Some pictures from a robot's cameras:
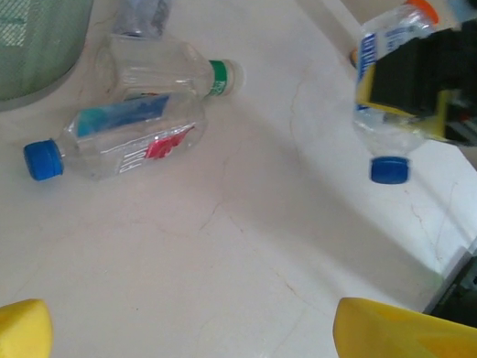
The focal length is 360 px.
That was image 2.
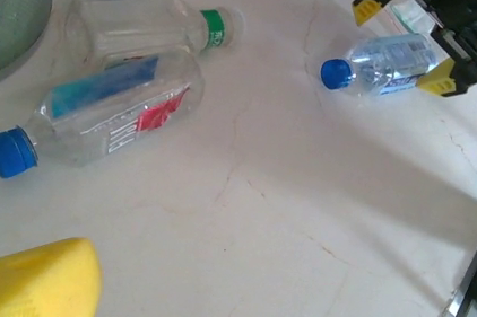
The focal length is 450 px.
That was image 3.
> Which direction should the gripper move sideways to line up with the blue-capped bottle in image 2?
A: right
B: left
B: left
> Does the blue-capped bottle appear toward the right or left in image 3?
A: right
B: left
B: left
